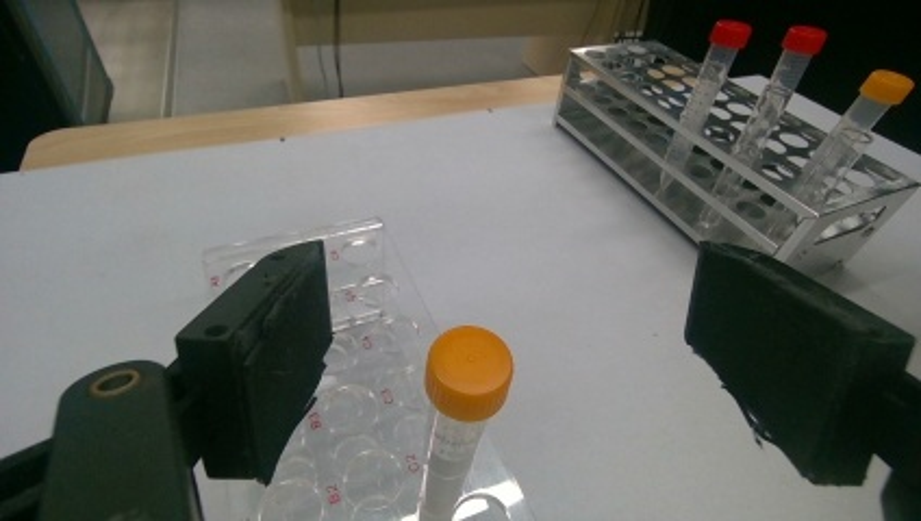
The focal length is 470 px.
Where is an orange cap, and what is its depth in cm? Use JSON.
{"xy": [468, 365], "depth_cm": 11.1}
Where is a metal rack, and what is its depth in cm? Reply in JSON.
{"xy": [628, 81], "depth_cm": 37.4}
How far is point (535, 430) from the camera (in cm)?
23.0
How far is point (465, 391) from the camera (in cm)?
10.6
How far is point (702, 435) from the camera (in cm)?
23.6
